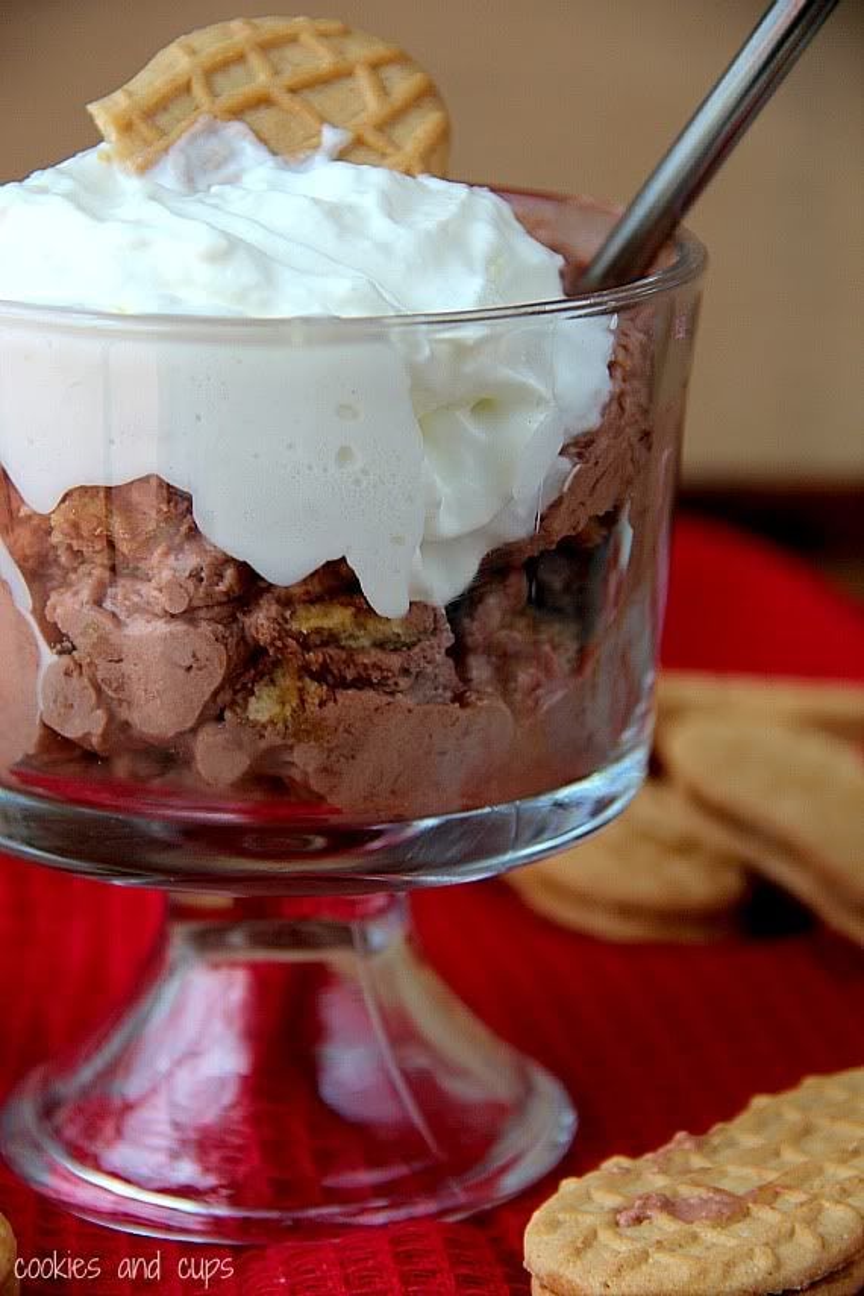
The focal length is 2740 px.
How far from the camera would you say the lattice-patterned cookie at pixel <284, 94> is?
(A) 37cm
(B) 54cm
(A) 37cm
